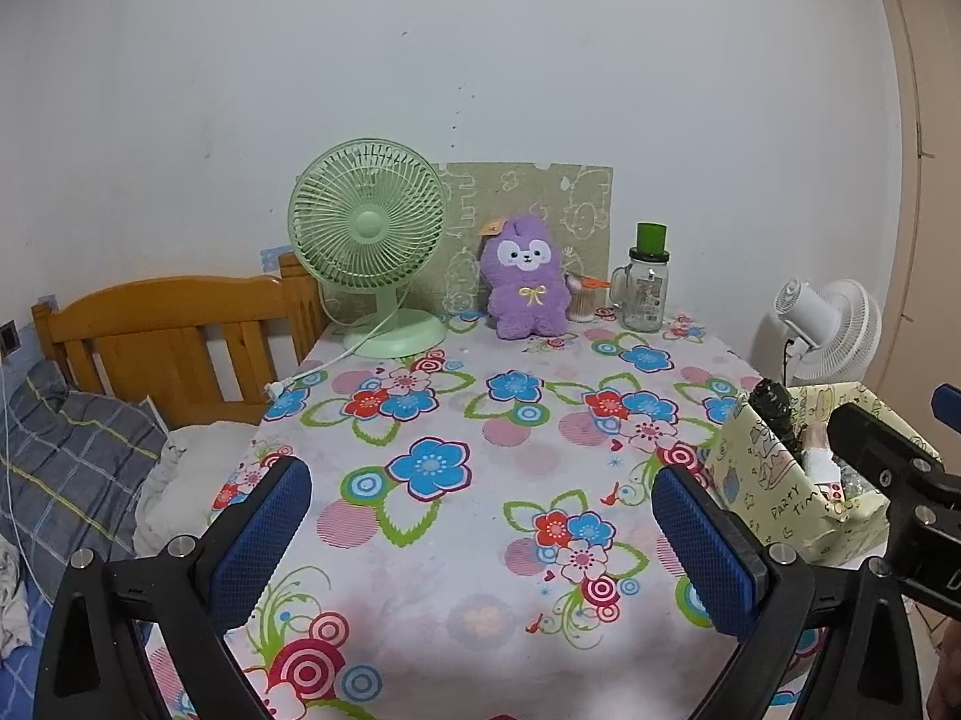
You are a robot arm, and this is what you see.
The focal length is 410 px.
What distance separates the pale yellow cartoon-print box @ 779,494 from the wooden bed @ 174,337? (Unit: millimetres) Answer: It comes to 1023mm.
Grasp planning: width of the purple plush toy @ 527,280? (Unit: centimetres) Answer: My estimate is 12.7cm.
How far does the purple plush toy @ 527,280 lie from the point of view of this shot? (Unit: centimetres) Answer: The purple plush toy @ 527,280 sits about 65.8cm away.
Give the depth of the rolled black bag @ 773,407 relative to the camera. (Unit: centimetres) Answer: 27.1cm.
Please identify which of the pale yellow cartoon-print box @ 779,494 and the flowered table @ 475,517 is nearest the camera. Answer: It looks like the pale yellow cartoon-print box is nearer.
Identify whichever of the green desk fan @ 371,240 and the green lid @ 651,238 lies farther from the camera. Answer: The farther one is the green lid.
